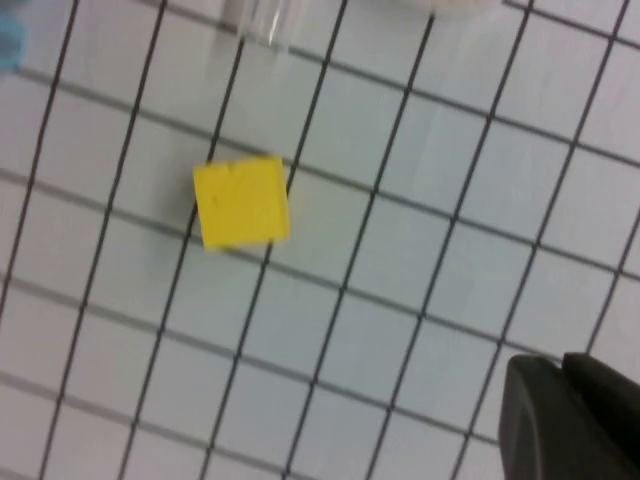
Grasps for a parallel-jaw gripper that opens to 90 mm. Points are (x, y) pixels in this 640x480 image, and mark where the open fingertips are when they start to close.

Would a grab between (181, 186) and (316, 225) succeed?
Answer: Yes

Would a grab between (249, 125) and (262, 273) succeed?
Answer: Yes

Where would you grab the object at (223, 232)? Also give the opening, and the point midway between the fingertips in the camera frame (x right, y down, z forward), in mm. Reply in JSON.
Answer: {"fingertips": [[186, 207], [312, 195]], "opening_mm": 61, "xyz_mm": [-35, -22, 291]}

